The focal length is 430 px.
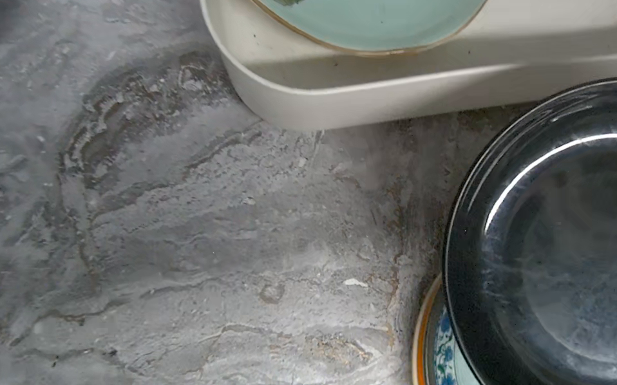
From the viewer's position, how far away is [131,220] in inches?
10.48

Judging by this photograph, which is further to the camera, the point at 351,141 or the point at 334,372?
the point at 351,141

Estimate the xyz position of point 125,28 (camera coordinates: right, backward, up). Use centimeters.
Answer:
(-11.3, -29.1, 9.6)

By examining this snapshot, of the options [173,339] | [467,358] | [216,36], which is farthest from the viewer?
[173,339]

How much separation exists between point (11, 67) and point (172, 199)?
119 millimetres

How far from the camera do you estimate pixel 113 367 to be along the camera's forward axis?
0.816 ft

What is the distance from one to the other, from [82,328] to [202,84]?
15.0cm

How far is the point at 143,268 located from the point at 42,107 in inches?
4.26

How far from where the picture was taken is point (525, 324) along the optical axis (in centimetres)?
17.9

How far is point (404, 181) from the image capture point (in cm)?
28.3

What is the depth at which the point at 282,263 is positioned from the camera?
26.7 cm

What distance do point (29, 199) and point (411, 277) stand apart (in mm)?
227

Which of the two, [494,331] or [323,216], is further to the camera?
[323,216]

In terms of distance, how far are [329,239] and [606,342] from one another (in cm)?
15.5

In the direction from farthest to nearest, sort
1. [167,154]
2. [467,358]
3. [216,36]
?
[167,154], [216,36], [467,358]

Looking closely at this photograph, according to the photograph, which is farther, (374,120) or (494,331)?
(374,120)

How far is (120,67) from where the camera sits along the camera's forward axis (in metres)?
0.28

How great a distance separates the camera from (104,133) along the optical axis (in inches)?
10.86

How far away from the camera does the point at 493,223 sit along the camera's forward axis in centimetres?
18.0

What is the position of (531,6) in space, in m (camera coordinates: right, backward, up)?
(0.170, -0.316, 0.133)

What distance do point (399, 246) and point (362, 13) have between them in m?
0.14

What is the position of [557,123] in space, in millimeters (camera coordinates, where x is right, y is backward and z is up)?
(106, -174, 27)

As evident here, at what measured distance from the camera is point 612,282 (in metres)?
0.18
